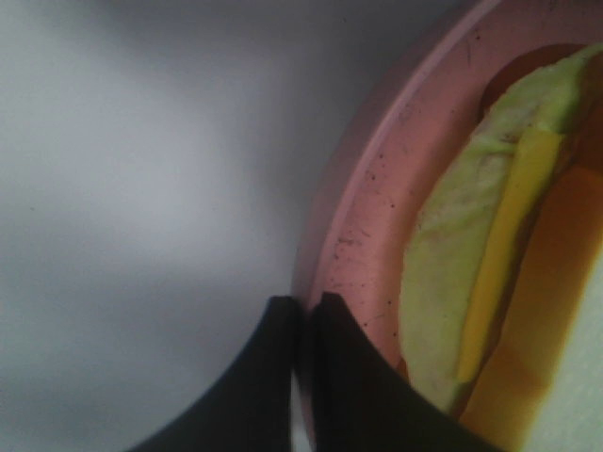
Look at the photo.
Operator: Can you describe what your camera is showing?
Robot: A pink dish holding what looks like a sandwich with green, yellow and orange layers sits on a pale grey surface, with dark gripper fingers at the bottom edge.
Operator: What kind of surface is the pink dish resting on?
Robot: A plain, pale grey surface
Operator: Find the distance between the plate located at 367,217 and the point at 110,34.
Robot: 0.129 m
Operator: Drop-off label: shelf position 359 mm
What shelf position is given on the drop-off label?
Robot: The label gives a shelf position of 359 mm.
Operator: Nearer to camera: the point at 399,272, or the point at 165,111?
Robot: the point at 399,272
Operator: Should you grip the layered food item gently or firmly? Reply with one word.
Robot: Gently
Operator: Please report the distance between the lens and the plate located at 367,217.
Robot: 0.132 m
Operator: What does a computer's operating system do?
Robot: It manages the computer's hardware and lets other programs run on it.
